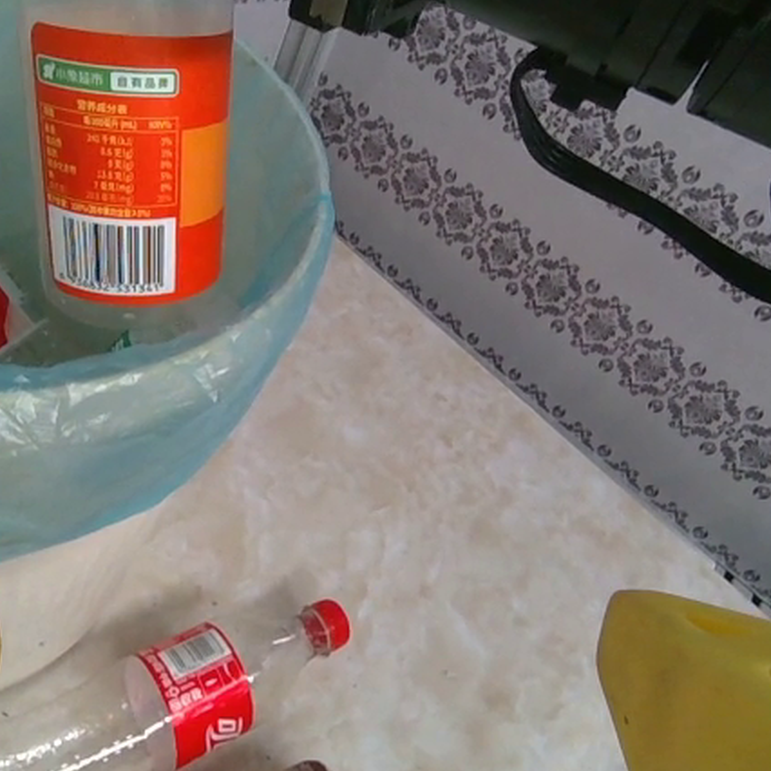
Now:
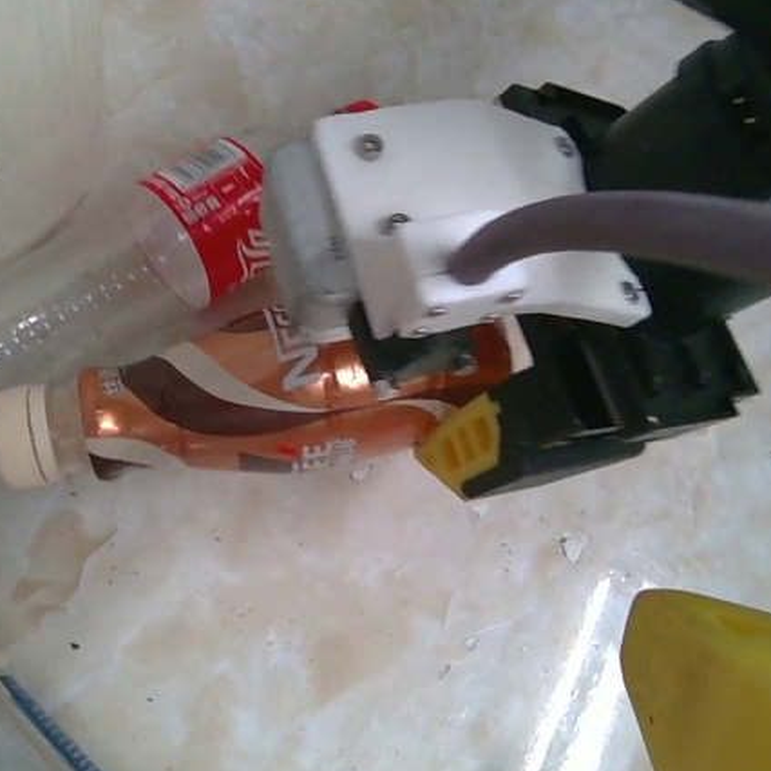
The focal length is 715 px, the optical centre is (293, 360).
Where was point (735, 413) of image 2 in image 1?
moved
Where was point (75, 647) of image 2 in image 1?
out of view
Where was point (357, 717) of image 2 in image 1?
out of view
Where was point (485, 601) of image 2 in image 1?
out of view
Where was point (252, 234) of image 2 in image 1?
[221, 722]
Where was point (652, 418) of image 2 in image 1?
moved
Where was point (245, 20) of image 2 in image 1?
[251, 467]
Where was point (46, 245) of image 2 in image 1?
[44, 659]
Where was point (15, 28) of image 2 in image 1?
[93, 565]
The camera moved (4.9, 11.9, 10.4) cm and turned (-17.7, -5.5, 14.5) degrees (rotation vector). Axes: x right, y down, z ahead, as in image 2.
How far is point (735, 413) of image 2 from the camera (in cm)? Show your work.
Same point in image 1: it moved, so can't triangulate
Depth ≈ 17.8 cm
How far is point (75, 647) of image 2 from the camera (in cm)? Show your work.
Same point in image 1: out of view, so can't triangulate
Depth ≈ 26.7 cm
